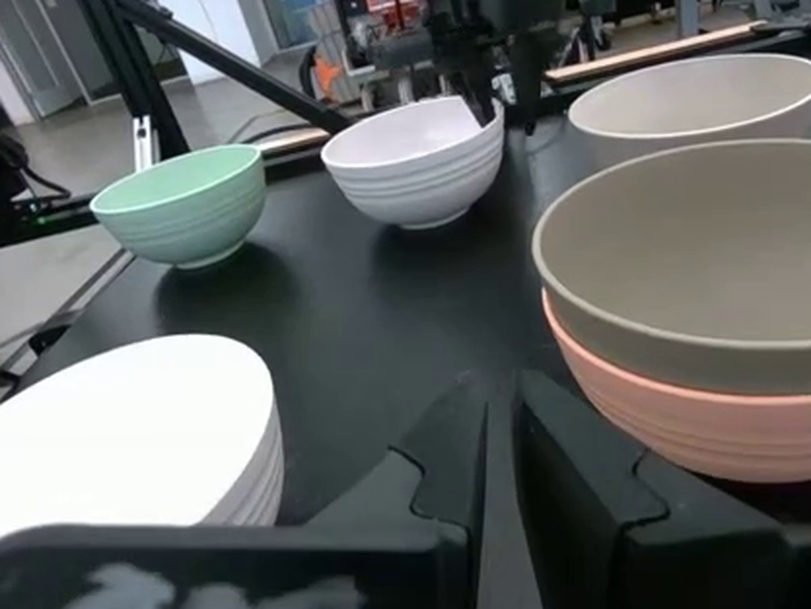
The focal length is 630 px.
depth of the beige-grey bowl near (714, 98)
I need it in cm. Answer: 49.8 cm
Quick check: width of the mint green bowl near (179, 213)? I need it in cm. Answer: 13.0 cm
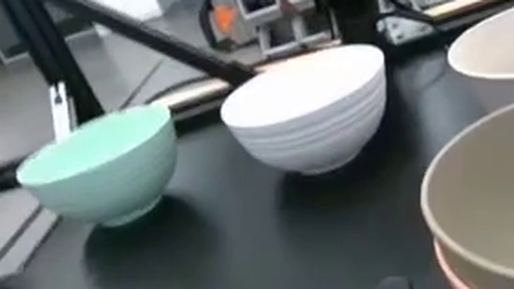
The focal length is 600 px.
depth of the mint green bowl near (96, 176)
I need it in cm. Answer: 50.1 cm
